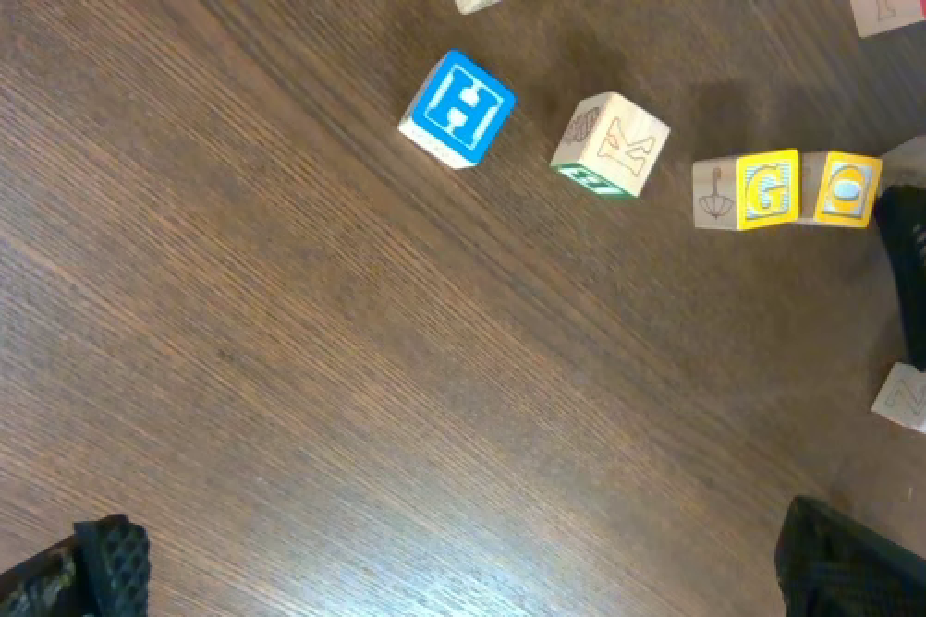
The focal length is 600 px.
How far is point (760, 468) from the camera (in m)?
0.32
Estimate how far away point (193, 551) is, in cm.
25.9
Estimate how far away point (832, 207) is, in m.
0.26
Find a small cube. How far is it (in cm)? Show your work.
Pixel: (745, 185)
Opposite edges: (743, 157), (752, 228)
Size in the image = sqrt((752 - 743)**2 + (228 - 157)**2) = 72 px
Actual size ~ 3.0 cm
Depth = focal length * actual size / size in the image = 600 * 3.0 / 72 = 25.0 cm
